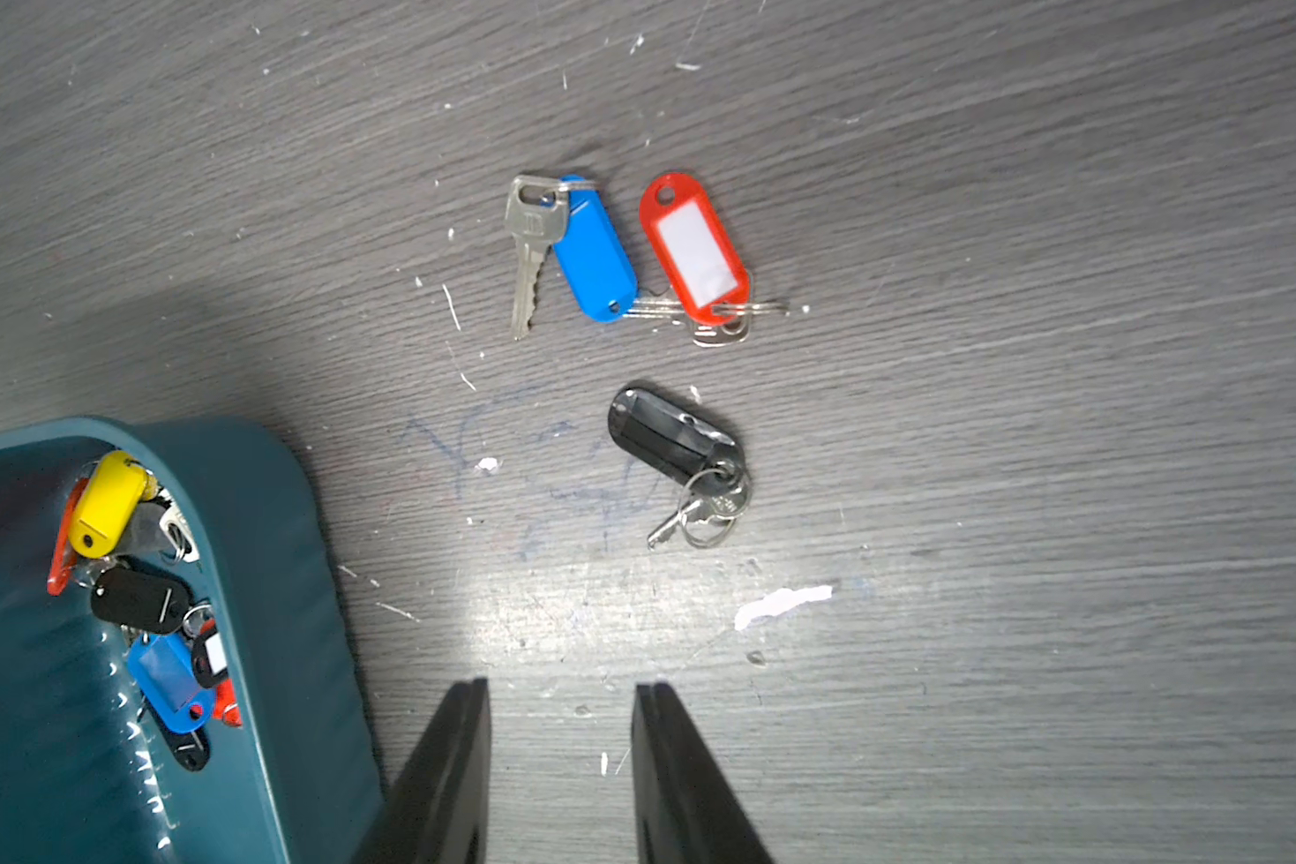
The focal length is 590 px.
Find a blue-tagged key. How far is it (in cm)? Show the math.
Location: (594, 259)
Edge pixels: (570, 210), (619, 316)
Span in pixels = √((619 - 570)² + (316 - 210)²) = 117 px
Physical span ≈ 3.7 cm
Depth = focal length × physical span / span in pixels = 590 × 3.7 / 117 = 18.7 cm
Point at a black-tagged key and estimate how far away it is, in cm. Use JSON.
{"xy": [135, 597], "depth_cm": 26.4}
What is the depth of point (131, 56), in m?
0.254
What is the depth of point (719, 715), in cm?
21.2
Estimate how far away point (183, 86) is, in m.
0.248
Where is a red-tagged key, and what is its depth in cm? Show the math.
Location: (676, 211)
Edge pixels: (662, 265), (725, 233)
Span in pixels = √((725 - 662)² + (265 - 233)²) = 71 px
Physical span ≈ 2.2 cm
Depth = focal length × physical span / span in pixels = 590 × 2.2 / 71 = 18.3 cm
